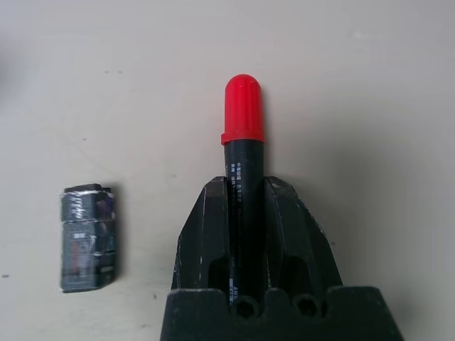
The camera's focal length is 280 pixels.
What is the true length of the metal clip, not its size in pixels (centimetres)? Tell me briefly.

About 4.3 cm.

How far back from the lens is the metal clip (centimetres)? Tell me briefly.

Depth: 11.3 cm.

